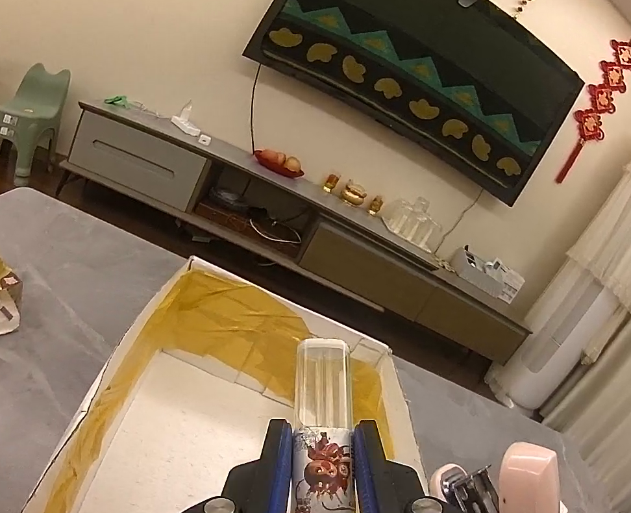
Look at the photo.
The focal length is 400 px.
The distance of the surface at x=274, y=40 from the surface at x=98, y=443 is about 1.67 m.
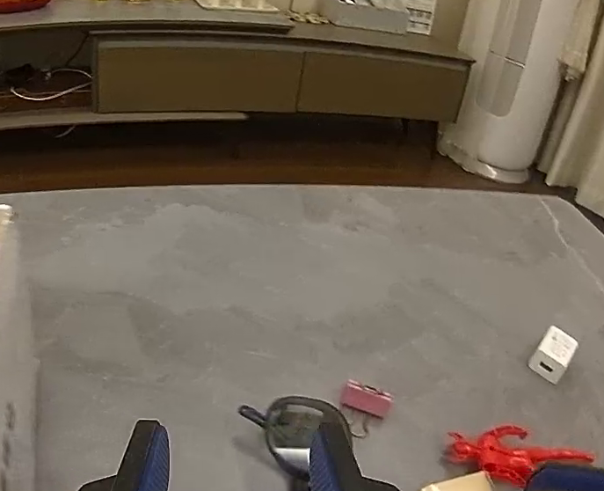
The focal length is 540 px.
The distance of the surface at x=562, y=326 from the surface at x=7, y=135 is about 1.68 m.
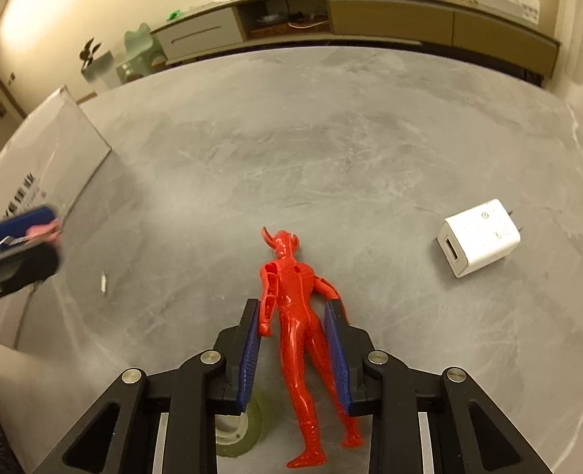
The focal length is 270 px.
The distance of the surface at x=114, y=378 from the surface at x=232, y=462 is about 0.10 m.
